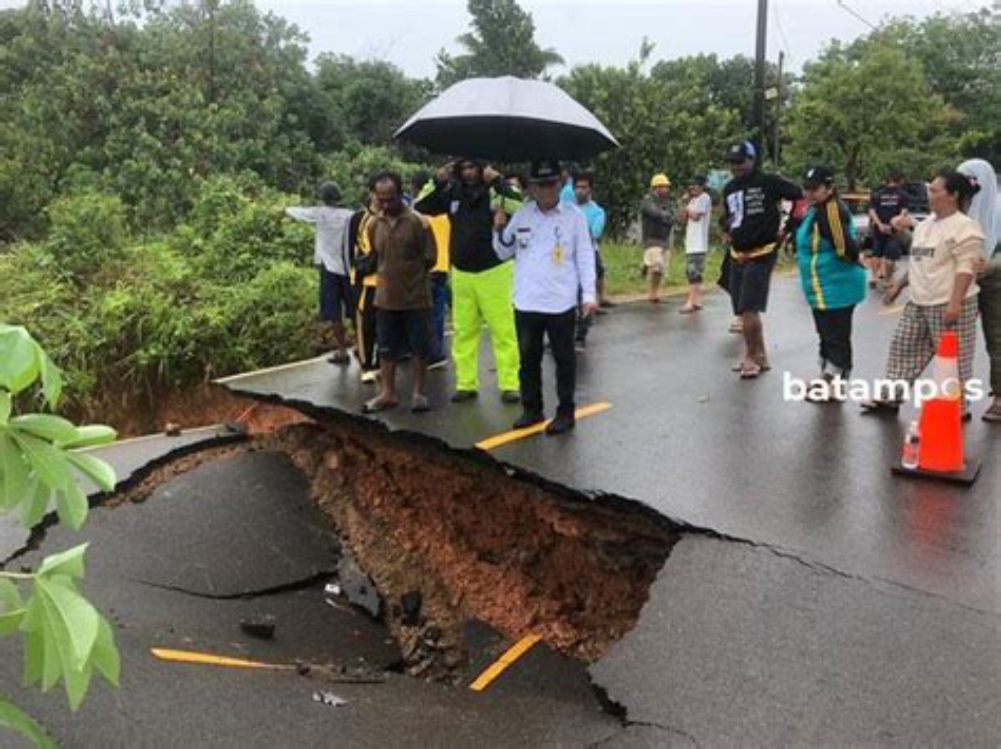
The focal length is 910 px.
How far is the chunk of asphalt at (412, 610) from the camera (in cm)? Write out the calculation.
Endpoints: (411, 591), (411, 625)
Physical span ≈ 22.4 cm
Span in pixels = 625 − 591 = 34 px
Depth = focal length × physical span ÷ span in pixels = 910 × 22.4 ÷ 34 = 599.5 cm
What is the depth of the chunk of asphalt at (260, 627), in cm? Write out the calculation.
Endpoints: (239, 627), (276, 627)
Physical span ≈ 21.9 cm
Span in pixels = 276 − 239 = 37 px
Depth = focal length × physical span ÷ span in pixels = 910 × 21.9 ÷ 37 = 538.6 cm
